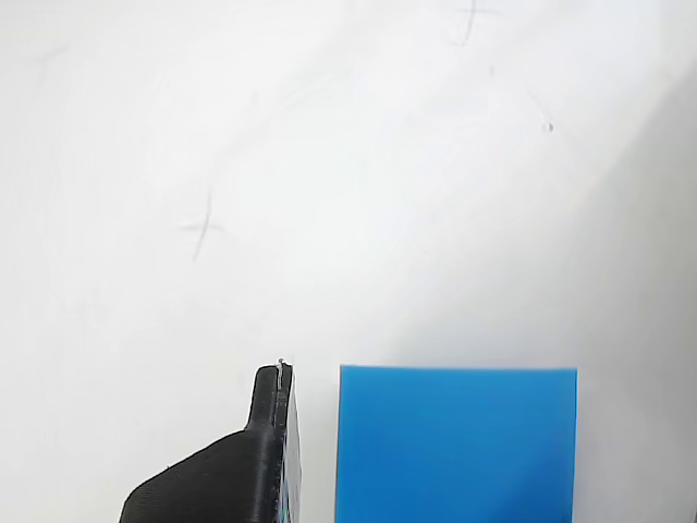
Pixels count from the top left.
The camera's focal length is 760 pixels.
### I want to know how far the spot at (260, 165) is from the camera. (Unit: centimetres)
20.5 cm

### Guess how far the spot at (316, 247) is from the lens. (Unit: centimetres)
19.8 cm

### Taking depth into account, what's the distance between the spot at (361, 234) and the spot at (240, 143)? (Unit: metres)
0.044 m

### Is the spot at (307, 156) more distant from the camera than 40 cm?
no

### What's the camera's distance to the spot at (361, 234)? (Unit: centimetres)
19.6 cm

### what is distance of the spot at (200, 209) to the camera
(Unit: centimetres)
20.4 cm

